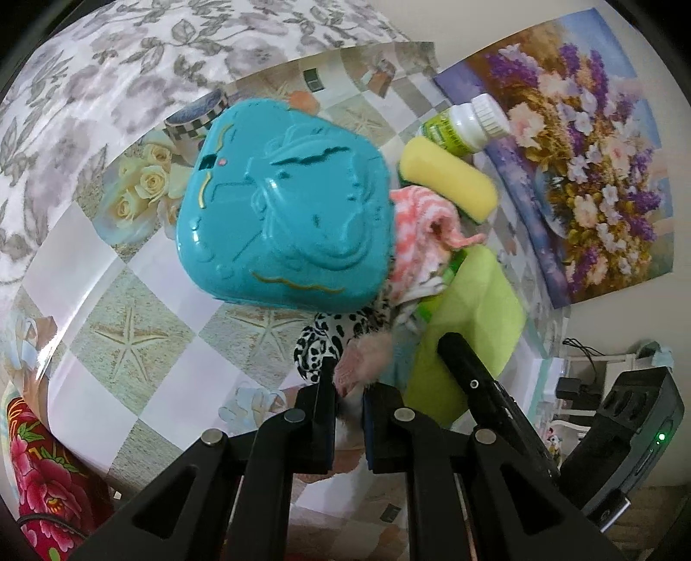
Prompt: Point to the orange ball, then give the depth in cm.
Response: not in this picture

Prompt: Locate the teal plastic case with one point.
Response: [284, 220]

